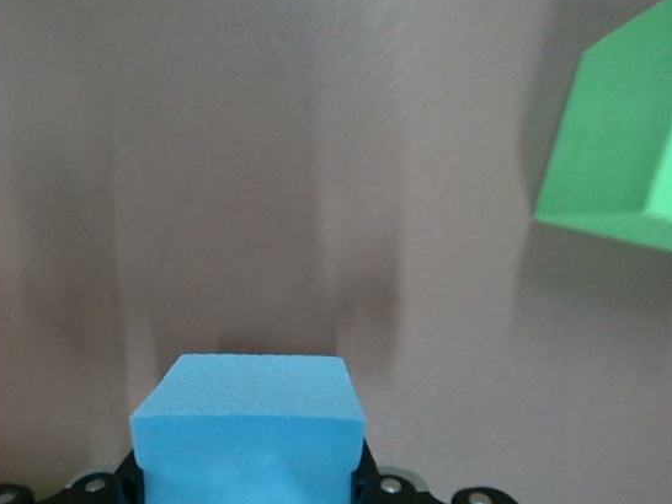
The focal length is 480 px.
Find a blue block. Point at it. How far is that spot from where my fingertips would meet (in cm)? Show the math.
Where the fingertips would meet: pixel (255, 463), depth: about 16.4 cm
Blue block: pixel (250, 440), depth: about 11.7 cm
Forward = object depth - fingertip depth = 11.7 - 16.4 = -4.7 cm
Right of the fingertips: about 0.2 cm
Down from the fingertips: about -2.4 cm
Total distance = sqrt(forward^2 + right^2 + down^2) = sqrt((-4.7)^2 + 0.2^2 + (-2.4)^2) = 5.3 cm
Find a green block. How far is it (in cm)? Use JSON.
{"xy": [608, 186], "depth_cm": 13.7}
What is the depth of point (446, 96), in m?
0.172
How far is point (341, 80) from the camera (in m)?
0.173
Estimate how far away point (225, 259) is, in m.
0.182
